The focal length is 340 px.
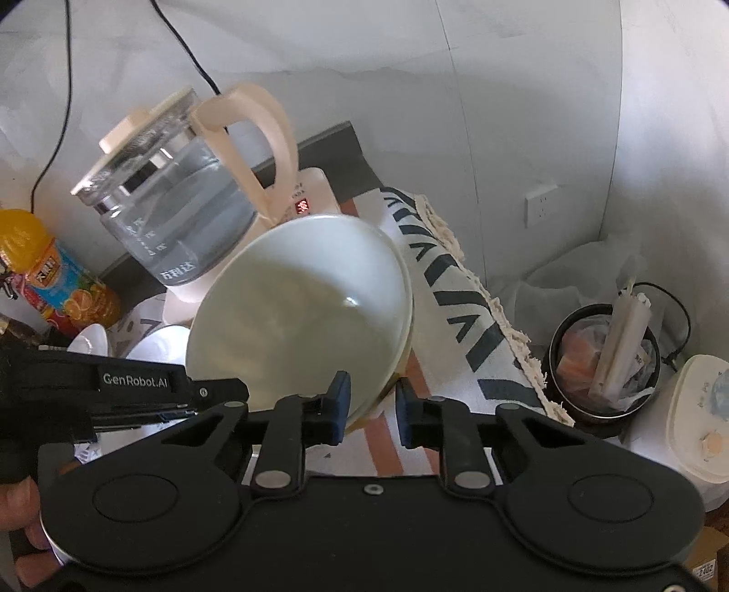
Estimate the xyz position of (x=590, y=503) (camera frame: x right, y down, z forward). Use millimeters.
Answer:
(38, 36, 42)

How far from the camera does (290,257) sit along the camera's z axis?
0.21 m

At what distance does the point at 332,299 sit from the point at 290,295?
0.03m

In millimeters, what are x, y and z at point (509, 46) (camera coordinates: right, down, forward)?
(204, -378, 369)

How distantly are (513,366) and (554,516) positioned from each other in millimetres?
181

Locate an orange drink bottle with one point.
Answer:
[50, 278]

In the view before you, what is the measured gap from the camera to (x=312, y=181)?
37.6 cm

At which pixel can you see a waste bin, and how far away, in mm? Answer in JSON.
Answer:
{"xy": [606, 364], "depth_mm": 486}

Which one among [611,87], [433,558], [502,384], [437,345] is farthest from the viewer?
[611,87]

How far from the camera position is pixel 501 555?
3.7 cm

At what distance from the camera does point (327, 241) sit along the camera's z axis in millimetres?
203

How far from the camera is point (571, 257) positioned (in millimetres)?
721

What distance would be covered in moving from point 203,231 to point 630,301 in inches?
26.19

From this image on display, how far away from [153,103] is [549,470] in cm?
47.8

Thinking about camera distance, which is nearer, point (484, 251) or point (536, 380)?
point (536, 380)

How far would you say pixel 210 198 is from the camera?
10.31 inches

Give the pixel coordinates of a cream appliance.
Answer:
[697, 419]

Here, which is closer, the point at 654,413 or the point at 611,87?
the point at 654,413

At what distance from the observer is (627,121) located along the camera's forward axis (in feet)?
1.60

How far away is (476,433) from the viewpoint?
7.4cm
